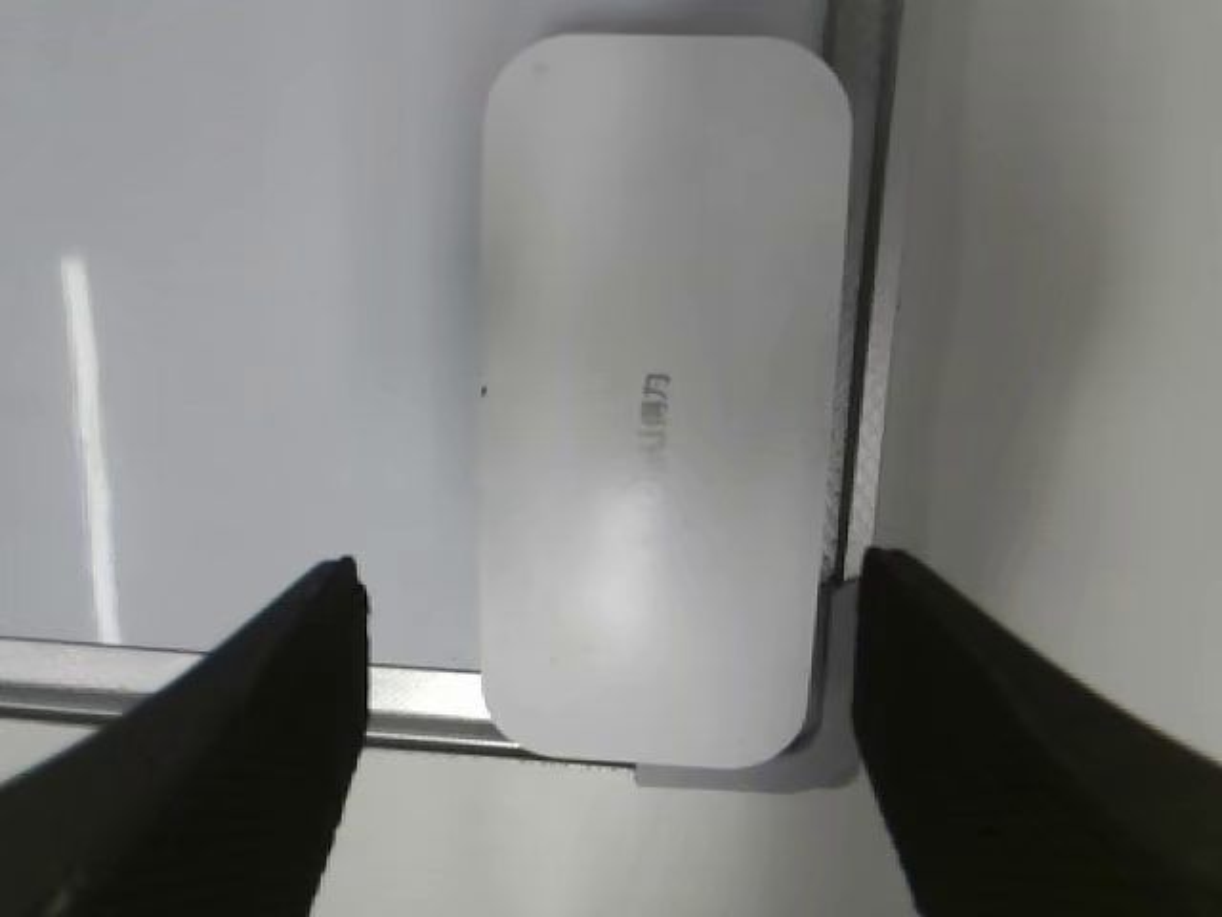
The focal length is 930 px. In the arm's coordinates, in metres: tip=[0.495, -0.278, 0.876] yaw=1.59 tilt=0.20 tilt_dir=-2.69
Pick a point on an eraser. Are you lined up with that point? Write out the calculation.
Eraser: at (659, 383)
Going straight down, the gripper lands at: (626, 488)
Error right in the image ≈ 0.006 m
Error up in the image ≈ 0.020 m
Image right, in the arm's axes = (cos(yaw), sin(yaw)) = (cos(1.59), sin(1.59)) = (-0.019, 1.000)
Image up, in the arm's axes = (-sin(yaw), cos(yaw)) = (-1.000, -0.019)
Move = error right × image right + error up × image up = 0.006 × (-0.019, 1.000) + 0.020 × (-1.000, -0.019) = (-0.020, 0.006) m
Goal = tip + move = (0.495, -0.278) + (-0.020, 0.006) = (0.475, -0.272) m
Distance to move = √((-0.020)² + 0.006²) = 0.021 m
Lined up (within 0.02 m)? 0.021 ≥ 0.02, so no
